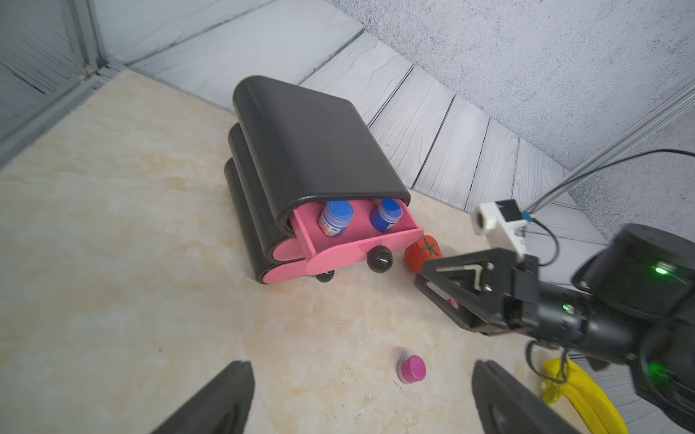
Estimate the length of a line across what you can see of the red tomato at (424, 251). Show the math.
Physical size ~ 7.4 cm
Edges: (406, 264), (437, 243)
Apparent size = sqrt((437 - 406)**2 + (264 - 243)**2) = 37 px
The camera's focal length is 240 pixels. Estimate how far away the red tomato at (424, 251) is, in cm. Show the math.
Depth = focal length * physical size / apparent size = 240 * 7.4 / 37 = 48.0 cm
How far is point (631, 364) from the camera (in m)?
0.217
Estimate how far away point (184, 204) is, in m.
0.355
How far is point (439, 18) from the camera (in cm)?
45.6
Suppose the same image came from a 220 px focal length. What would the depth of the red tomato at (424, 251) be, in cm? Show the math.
Depth = focal length * physical size / apparent size = 220 * 7.4 / 37 = 44.0 cm
